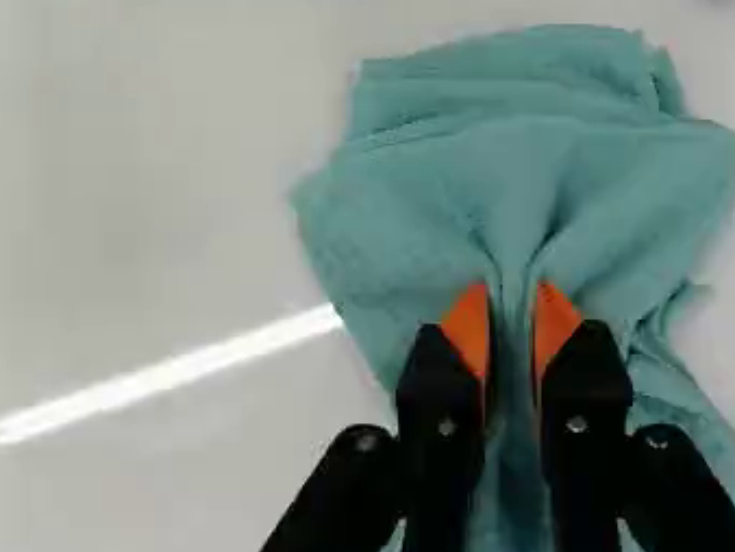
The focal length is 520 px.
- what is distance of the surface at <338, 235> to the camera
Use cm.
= 21.6
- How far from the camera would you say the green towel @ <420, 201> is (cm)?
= 20.4
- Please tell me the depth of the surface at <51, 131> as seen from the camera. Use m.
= 0.272
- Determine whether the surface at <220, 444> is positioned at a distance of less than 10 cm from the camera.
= No
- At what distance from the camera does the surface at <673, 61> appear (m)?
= 0.207
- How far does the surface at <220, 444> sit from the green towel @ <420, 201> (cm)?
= 12.0
